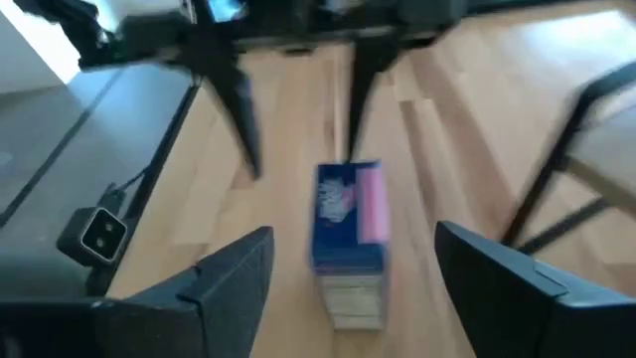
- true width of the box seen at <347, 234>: 4 cm
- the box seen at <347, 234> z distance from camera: 18 cm
